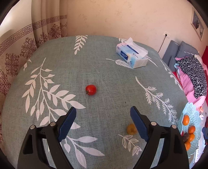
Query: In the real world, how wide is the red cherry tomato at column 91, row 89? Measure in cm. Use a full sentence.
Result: The physical width of the red cherry tomato at column 91, row 89 comes out to 2.8 cm.
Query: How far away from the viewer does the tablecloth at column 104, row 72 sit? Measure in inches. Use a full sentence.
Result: In this image, the depth of the tablecloth at column 104, row 72 is roughly 10.0 in.
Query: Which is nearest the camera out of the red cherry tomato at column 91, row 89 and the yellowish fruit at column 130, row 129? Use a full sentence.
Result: Comparing how far the red cherry tomato at column 91, row 89 and the yellowish fruit at column 130, row 129 are from the camera, the nearer is the yellowish fruit.
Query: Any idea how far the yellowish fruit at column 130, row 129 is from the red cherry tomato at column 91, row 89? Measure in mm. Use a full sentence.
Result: The distance from the yellowish fruit at column 130, row 129 to the red cherry tomato at column 91, row 89 is 130 mm.
